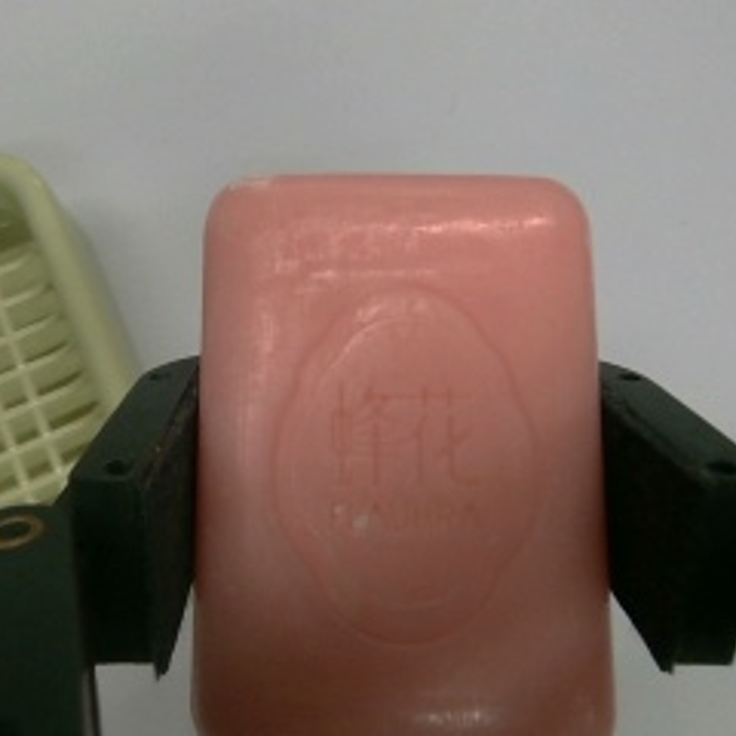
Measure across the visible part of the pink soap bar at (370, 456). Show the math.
Physical size ≈ 4.9 cm
Edge pixels: (200, 456), (599, 456)
Size in pixels = 599 - 200 = 399 px
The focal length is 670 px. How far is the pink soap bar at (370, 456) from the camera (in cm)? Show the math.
Distance from the camera = focal length * physical size / size in pixels = 670 * 4.9 / 399 = 8.2 cm
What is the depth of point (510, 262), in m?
0.081
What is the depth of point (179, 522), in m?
0.079
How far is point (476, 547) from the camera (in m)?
0.078
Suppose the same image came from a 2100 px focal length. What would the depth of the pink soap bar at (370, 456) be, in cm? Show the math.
Distance from the camera = focal length * physical size / size in pixels = 2100 * 4.9 / 399 = 25.8 cm
